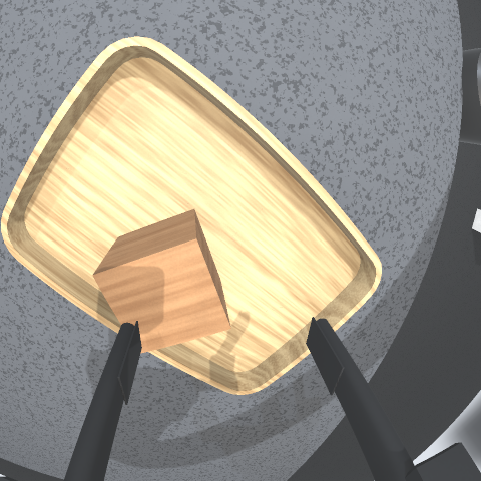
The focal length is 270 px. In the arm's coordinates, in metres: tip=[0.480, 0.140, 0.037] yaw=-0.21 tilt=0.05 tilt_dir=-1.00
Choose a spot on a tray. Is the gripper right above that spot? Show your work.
Tray: at (173, 165)
Going straight down, the gripper lands at: (221, 308)
Offset right in the picture ≈ -0.021 m
Offset up in the picture ≈ 0.056 m
Picture right, in the arm's axes = (cos(yaw), sin(yaw)) = (cos(-0.21), sin(-0.21)) = (0.978, -0.208)
Picture up, in the arm's axes = (-sin(yaw), cos(yaw)) = (0.208, 0.978)
Move = offset right * picture right + offset up * picture up = -0.021 * (0.978, -0.208) + 0.056 * (0.208, 0.978) = (-0.009, 0.059) m
New position = tip + move = (0.480, 0.140) + (-0.009, 0.059) = (0.471, 0.199) m
Distance to move = sqrt((-0.009)^2 + 0.059^2) = 0.060 m
Lined up (within 0.02 m)? 0.060 >= 0.02, so no
